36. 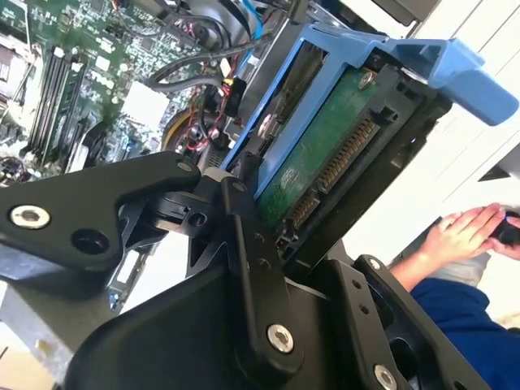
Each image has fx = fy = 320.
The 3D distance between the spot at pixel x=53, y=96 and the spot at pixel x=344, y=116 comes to 38.6 cm.
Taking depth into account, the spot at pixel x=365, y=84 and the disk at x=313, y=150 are 2.6 cm apart.
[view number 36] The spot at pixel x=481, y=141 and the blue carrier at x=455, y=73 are 44.3 cm apart.
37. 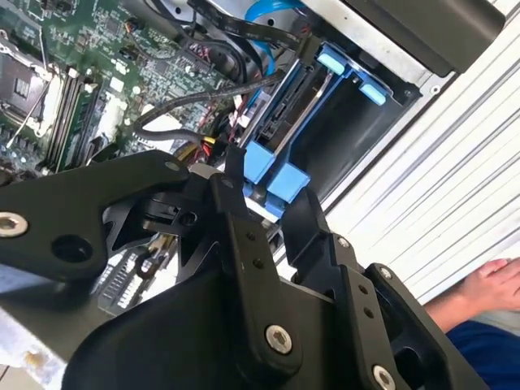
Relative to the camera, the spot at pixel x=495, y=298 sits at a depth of 56.2 cm.
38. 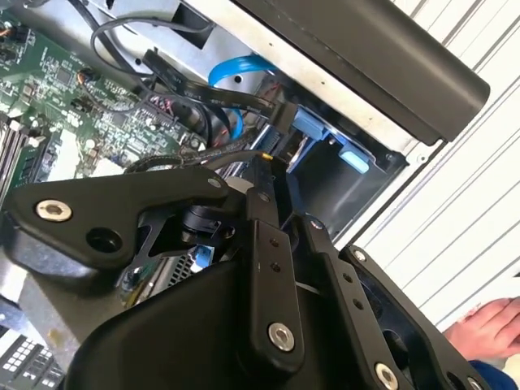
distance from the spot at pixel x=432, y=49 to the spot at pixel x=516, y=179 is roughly 27.5 cm
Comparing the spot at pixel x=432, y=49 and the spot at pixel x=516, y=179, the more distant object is the spot at pixel x=516, y=179.
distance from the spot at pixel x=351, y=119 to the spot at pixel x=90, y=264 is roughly 12.4 cm
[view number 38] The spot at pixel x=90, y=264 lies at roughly 6.5 cm from the camera.
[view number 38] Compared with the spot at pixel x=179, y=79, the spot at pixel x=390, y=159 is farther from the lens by 4.0 cm.
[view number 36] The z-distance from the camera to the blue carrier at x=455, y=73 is 7.3 cm.
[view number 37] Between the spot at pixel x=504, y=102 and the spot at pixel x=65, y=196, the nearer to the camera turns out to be the spot at pixel x=65, y=196.
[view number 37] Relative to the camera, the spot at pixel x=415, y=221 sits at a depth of 41.0 cm.
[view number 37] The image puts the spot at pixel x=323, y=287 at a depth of 10.5 cm.
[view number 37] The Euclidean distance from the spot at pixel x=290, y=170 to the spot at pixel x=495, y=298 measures 56.0 cm.
